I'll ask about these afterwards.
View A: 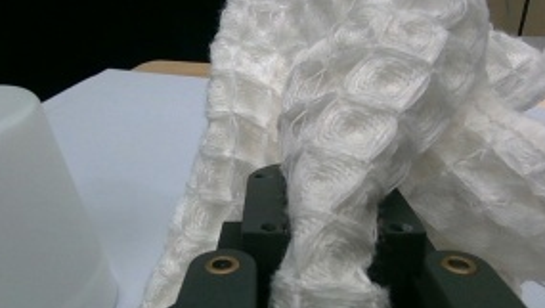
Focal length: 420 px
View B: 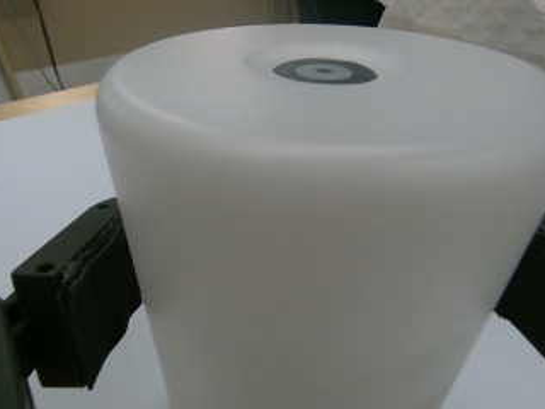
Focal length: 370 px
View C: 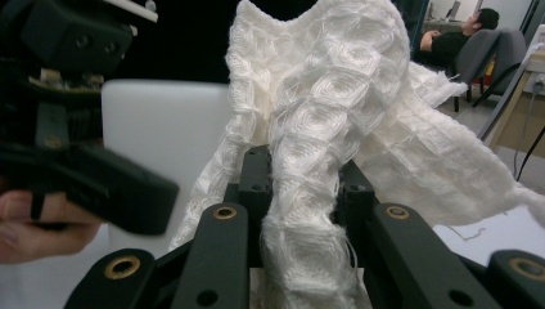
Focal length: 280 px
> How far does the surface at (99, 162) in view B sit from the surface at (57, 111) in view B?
10.2 cm.
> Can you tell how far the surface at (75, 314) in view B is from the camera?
6.5 cm.
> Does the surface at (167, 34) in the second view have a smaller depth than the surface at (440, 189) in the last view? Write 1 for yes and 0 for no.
0
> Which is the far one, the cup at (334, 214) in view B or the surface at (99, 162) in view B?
The surface at (99, 162) in view B.
